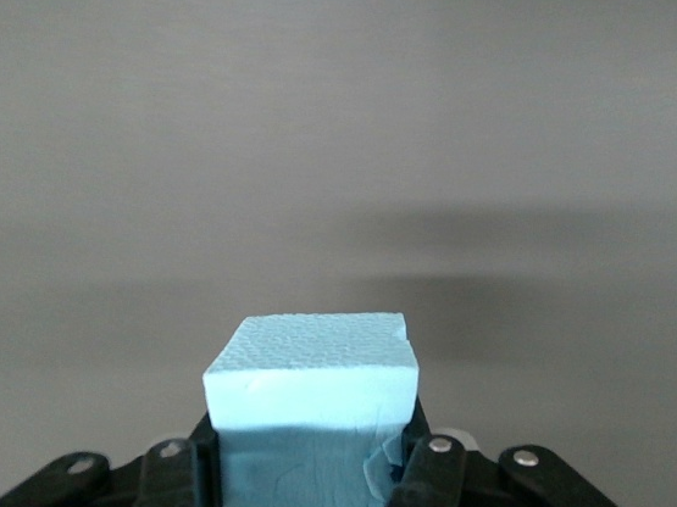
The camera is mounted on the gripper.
Quick one: depth of the blue block at [312, 378]? Roughly is fine.
5 inches
